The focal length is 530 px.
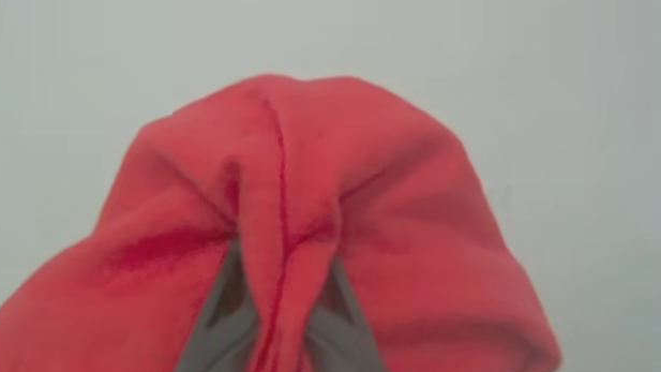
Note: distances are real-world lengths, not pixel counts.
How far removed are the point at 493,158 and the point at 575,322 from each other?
6.95 inches

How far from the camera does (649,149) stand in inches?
18.02

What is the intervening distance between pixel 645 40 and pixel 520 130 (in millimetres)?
122

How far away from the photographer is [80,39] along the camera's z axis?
438mm

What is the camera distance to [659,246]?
0.476 meters

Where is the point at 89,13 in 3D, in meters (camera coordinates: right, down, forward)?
(-0.202, -0.145, 0.434)

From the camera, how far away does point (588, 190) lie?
0.465 meters

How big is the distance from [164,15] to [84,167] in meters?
0.152

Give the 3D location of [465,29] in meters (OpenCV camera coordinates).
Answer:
(0.109, -0.128, 0.438)

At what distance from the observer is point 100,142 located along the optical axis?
0.456m

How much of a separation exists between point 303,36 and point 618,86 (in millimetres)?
265

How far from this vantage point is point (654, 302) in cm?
48.7

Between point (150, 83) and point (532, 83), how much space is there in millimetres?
322

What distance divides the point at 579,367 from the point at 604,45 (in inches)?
11.55

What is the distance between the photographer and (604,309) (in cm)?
48.8

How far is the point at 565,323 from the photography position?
491 mm

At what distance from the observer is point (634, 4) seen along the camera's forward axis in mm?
435

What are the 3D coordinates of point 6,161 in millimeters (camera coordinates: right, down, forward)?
(-292, -22, 459)
